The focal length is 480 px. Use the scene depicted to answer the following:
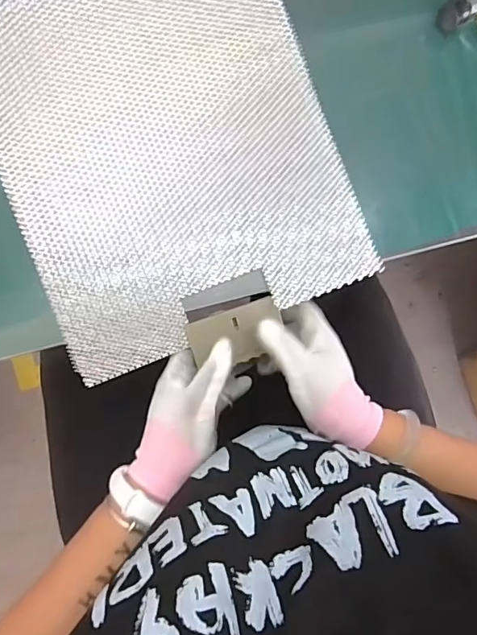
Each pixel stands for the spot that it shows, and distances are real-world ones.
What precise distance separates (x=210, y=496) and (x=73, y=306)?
19.0 cm

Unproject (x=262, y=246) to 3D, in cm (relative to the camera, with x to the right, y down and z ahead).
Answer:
(2.1, -6.2, 42.5)

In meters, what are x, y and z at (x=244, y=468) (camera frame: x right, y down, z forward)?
(0.004, 0.110, 0.351)

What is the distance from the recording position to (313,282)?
1.394ft

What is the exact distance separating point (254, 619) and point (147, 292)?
257 mm

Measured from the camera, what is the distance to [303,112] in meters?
0.426

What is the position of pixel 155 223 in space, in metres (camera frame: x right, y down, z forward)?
(-0.071, -0.080, 0.415)

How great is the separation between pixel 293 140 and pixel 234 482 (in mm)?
290

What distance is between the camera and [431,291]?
46.88 inches

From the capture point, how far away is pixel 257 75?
426mm

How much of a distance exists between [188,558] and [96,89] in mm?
378

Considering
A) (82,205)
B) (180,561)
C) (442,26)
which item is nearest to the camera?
(180,561)

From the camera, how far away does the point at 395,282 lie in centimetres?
118.7

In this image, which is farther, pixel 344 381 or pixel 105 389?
pixel 105 389

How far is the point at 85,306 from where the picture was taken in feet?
1.324

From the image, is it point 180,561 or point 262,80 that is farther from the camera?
point 262,80

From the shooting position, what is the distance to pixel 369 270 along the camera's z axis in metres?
0.425

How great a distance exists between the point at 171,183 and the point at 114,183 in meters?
0.048

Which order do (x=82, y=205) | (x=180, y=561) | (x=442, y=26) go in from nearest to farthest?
(x=180, y=561) → (x=82, y=205) → (x=442, y=26)

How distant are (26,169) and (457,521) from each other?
0.397m

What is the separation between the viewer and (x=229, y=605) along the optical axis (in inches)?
9.90

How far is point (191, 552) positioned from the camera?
0.279m

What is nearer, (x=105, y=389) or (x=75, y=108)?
(x=75, y=108)
